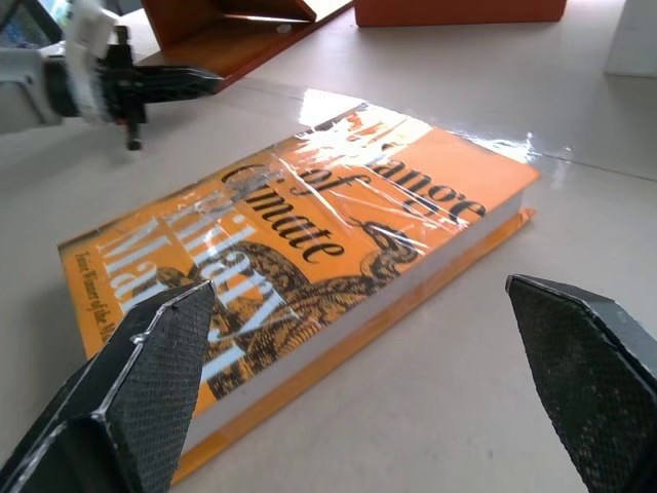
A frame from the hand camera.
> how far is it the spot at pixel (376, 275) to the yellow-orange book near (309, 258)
3.3 cm
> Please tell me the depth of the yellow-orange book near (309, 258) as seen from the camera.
19.0 cm
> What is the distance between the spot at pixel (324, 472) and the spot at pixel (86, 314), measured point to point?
13.0 cm
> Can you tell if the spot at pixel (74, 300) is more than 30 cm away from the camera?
no
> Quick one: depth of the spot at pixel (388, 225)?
19.7 cm
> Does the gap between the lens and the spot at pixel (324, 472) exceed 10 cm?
yes
